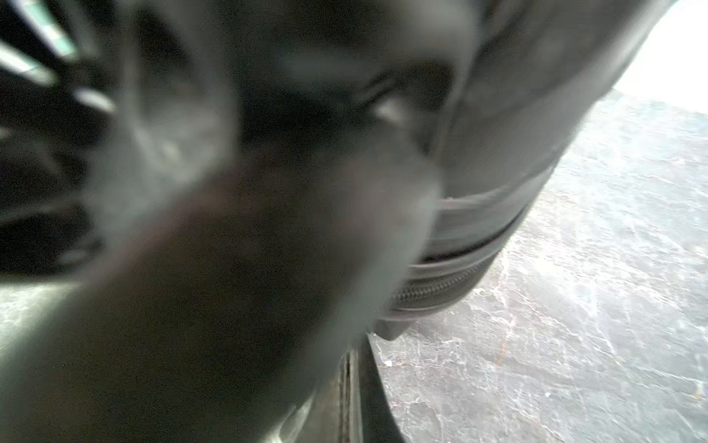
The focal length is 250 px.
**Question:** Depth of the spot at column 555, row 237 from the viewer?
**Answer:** The range from the camera to the spot at column 555, row 237 is 24.1cm.

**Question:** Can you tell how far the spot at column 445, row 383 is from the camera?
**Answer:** The camera is separated from the spot at column 445, row 383 by 17.6cm.

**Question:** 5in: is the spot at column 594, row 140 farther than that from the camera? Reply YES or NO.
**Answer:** YES.

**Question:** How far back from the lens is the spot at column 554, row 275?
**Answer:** The camera sees the spot at column 554, row 275 at a depth of 22.0cm.

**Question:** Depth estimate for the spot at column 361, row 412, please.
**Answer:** From the lens, the spot at column 361, row 412 is about 6.1cm away.

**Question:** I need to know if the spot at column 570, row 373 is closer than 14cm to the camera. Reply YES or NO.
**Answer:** NO.

